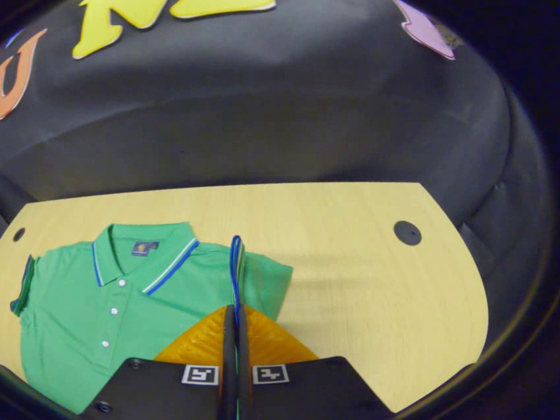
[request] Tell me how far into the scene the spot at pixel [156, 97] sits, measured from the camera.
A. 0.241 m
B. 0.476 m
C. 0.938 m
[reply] A. 0.241 m
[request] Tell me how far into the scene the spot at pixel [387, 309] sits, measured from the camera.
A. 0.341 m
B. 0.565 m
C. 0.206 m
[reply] C. 0.206 m
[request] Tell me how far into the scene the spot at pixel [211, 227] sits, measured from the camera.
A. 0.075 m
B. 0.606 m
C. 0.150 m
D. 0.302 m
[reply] D. 0.302 m
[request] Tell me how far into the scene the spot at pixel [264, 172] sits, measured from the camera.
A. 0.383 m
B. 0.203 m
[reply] A. 0.383 m
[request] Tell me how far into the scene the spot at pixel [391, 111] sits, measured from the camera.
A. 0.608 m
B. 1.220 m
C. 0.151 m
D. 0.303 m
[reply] D. 0.303 m
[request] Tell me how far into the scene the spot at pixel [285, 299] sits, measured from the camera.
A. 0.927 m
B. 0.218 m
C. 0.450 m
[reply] B. 0.218 m
